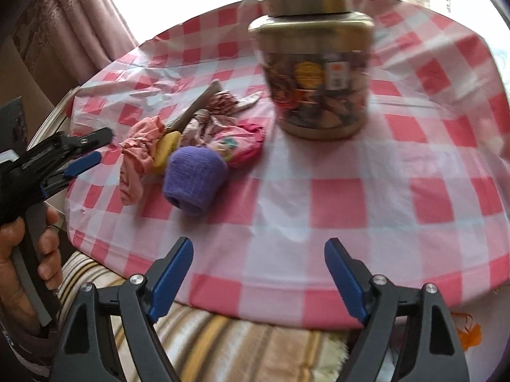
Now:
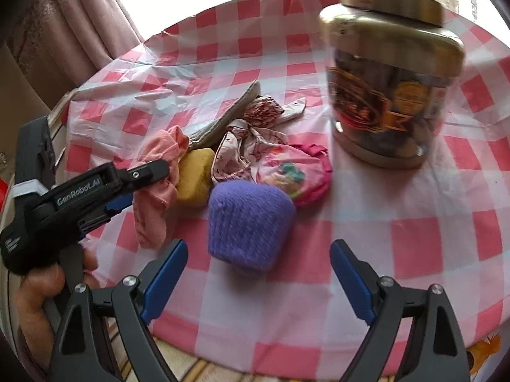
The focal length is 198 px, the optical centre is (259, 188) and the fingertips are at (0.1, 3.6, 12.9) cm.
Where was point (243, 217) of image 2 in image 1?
[184, 166]
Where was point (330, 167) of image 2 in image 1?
[261, 139]
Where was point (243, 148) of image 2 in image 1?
[204, 131]
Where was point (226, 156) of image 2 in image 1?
[189, 135]
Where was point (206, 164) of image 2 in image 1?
[174, 142]
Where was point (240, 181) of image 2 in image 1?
[187, 146]
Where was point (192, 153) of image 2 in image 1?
[166, 135]
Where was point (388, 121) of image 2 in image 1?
[298, 97]
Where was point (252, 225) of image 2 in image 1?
[189, 171]
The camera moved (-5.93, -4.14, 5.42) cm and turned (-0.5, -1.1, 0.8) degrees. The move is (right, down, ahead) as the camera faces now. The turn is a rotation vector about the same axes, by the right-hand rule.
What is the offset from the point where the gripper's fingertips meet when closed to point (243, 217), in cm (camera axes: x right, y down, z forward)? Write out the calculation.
In image 1: (184, 166)
Lens distortion: too large to triangulate
Depth ≈ 13.1 cm
Right of the camera = (x - centre x) · depth / focal length = (243 - 259) · 13.1 / 198 = -1.1 cm
Down from the camera = (y - centre y) · depth / focal length = (217 - 188) · 13.1 / 198 = 1.9 cm
Offset = (right, down, depth) - fingertips = (-1.1, 1.9, 13.1) - (0.1, 3.6, 12.9) = (-1.2, -1.7, 0.2) cm
If I closed now, would that point be between the fingertips? maybe
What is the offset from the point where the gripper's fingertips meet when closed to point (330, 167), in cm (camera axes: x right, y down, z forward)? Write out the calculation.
In image 1: (261, 139)
Lens distortion: small
With the camera's turn undone = (261, 139) rotated by (0.5, 1.1, -0.8) degrees = (264, 137)
Disparity in x = 264 - 330 = -66 px
Pixels from centre = 264 - 259 = 5 px
Depth = (focal length · move right - pixels from centre · move ahead) / disparity = (198 · (-5.93) - 5 · 5.42) / (-66) = (-1174.14 - 27.1) / (-66) = -1201.24 / (-66) = 18.2 cm
Right of the camera ≈ 6.9 cm
Down from the camera ≈ -2.0 cm
Offset = (right, down, depth) - fingertips = (6.9, -2.0, 18.2) - (0.1, 3.6, 12.9) = (6.8, -5.6, 5.3) cm
If I closed now, would that point be between the fingertips? no
